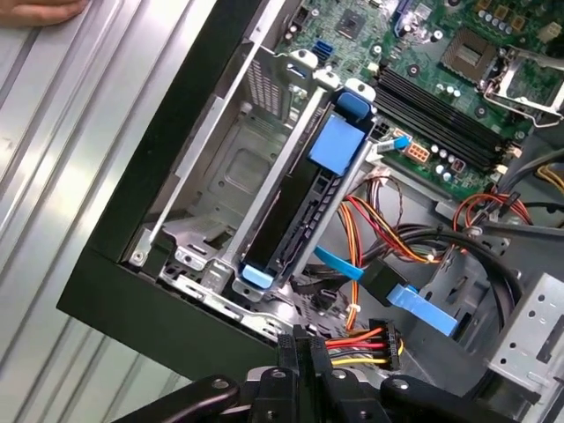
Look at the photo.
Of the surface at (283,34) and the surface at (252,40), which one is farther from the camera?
surface at (283,34)
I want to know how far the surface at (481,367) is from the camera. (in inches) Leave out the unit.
9.3
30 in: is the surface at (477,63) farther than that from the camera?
No
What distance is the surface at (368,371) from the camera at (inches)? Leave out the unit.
6.7
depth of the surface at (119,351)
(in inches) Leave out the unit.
13.8
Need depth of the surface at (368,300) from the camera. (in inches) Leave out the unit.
13.8
